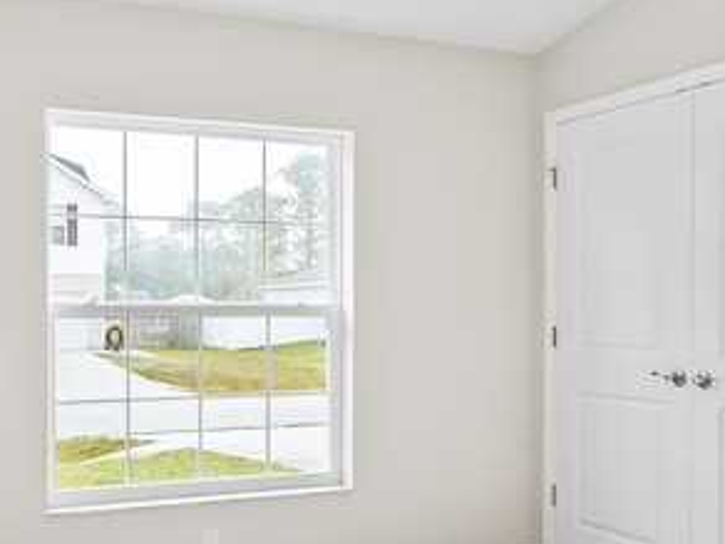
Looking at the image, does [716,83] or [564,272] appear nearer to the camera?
[716,83]

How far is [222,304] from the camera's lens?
3.94m

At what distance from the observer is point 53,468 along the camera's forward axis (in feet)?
11.9

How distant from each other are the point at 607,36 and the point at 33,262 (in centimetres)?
253

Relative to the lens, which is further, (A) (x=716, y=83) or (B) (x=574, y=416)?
(B) (x=574, y=416)

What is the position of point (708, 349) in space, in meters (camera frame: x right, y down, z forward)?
(1.28, 0.29, 3.70)

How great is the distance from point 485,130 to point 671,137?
90 cm

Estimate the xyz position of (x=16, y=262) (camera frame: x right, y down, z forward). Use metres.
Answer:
(-1.27, -0.04, 3.51)

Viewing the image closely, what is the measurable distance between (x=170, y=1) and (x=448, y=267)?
1643mm

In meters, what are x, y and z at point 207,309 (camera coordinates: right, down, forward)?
(-0.63, 0.15, 3.89)

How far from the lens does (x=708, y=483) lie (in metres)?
3.69

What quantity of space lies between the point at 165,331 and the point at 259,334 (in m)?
0.41

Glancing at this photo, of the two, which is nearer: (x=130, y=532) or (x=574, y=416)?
(x=130, y=532)

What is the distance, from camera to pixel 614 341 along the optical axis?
4148mm

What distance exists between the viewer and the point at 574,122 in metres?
4.39

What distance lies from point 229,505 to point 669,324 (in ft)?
6.16

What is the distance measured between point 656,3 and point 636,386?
59.9 inches

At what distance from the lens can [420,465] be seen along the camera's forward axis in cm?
430

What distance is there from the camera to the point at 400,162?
169 inches

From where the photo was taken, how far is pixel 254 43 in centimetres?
399

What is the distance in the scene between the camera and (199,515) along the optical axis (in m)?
3.80
